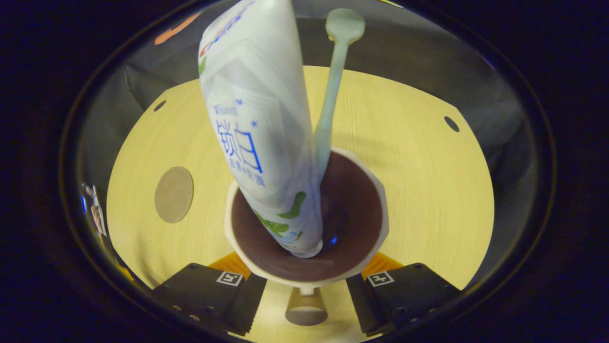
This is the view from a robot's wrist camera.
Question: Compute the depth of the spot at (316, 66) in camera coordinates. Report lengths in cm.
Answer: 29.8cm.

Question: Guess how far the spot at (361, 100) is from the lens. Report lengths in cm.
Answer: 23.8cm.

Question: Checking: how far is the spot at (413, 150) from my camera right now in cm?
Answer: 19.9cm.

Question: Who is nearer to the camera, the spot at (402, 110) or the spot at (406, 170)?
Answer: The spot at (406, 170).

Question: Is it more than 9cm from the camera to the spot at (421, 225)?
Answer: Yes.

